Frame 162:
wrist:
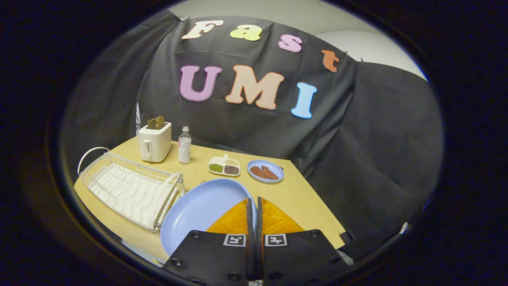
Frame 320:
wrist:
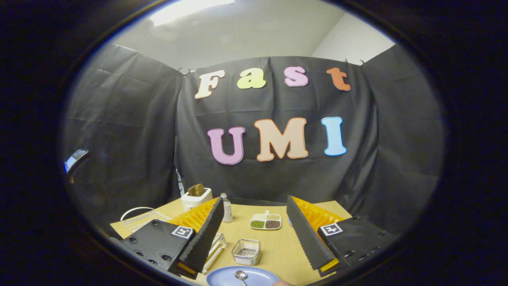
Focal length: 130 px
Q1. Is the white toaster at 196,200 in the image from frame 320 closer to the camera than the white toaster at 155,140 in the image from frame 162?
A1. Nope

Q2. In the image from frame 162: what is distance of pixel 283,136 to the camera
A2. Around 88.8 cm

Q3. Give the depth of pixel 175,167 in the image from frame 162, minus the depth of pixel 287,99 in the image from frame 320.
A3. -33.5 cm

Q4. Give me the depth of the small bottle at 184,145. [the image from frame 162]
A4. Around 50.6 cm

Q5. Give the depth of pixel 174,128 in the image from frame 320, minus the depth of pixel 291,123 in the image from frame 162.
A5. 13.6 cm

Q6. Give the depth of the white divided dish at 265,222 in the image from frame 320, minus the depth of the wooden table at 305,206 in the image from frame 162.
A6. 8.6 cm

